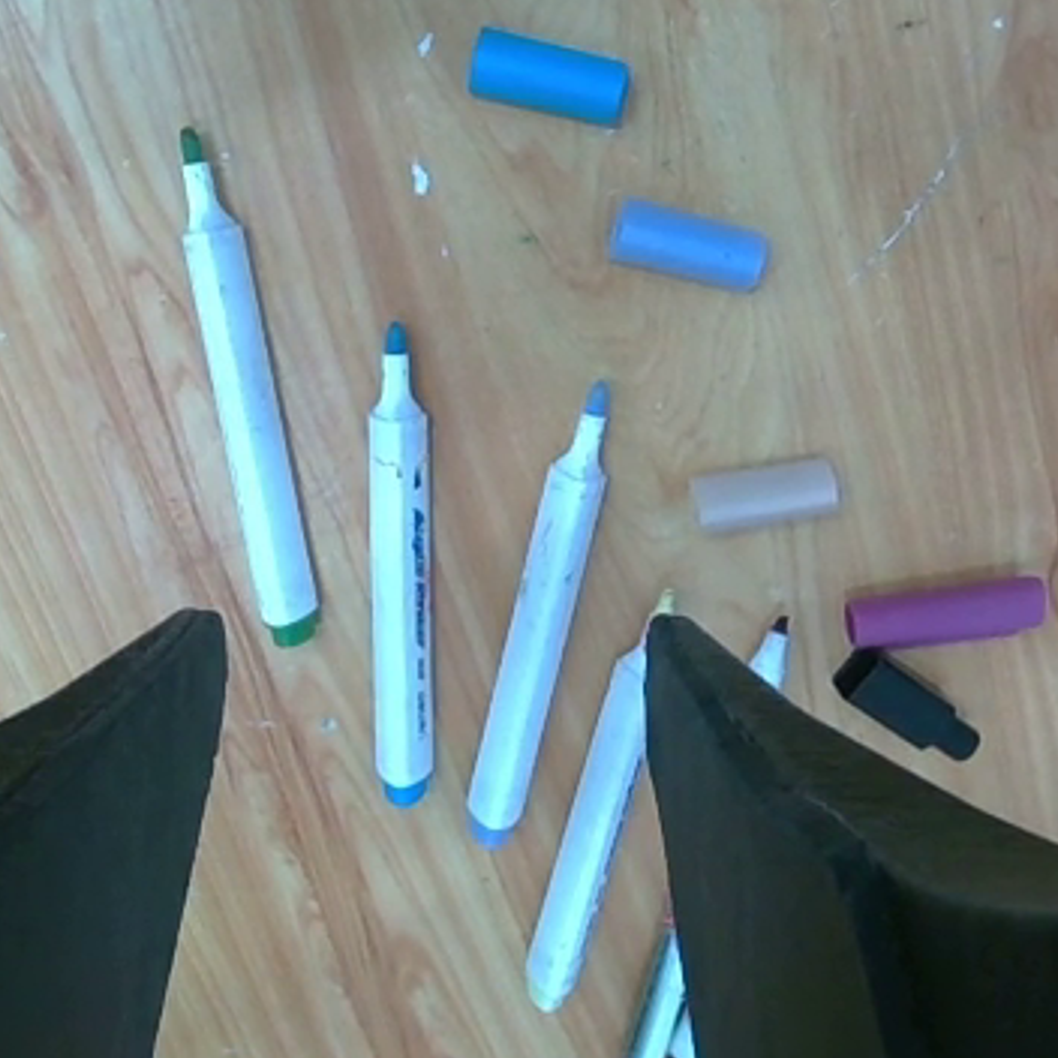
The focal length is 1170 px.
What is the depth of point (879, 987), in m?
0.064
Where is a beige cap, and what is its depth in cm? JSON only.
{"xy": [773, 494], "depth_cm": 25.1}
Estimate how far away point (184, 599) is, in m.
0.271
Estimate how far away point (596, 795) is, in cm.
27.3
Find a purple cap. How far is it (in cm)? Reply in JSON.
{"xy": [981, 608], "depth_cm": 25.7}
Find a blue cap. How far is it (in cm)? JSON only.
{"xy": [512, 67], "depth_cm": 22.7}
